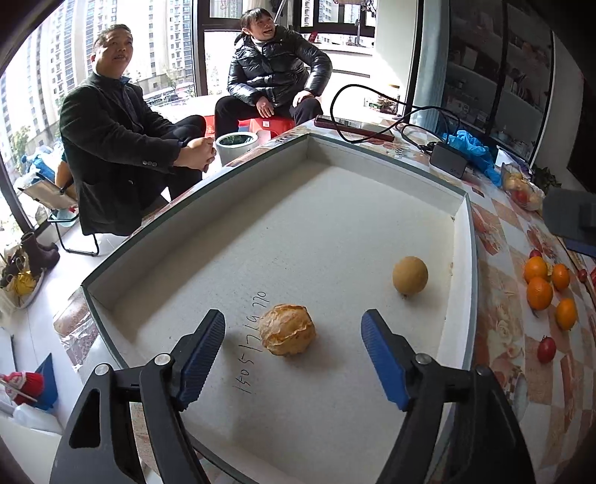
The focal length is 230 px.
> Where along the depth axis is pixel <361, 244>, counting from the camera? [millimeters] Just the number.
174
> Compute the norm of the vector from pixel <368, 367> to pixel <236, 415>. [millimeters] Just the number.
74
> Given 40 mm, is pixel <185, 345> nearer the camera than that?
no
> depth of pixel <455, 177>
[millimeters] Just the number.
298
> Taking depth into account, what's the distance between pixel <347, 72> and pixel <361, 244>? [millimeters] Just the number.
1692
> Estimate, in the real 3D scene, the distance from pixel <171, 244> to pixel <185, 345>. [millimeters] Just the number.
97
